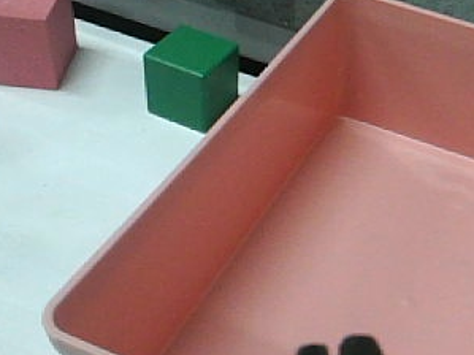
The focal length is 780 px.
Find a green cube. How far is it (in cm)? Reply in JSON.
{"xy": [191, 70], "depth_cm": 52.5}
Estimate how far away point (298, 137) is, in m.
0.51
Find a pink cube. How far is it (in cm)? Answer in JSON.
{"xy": [15, 16], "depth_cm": 53.2}
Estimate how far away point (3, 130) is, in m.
0.54
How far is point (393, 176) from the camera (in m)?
0.53
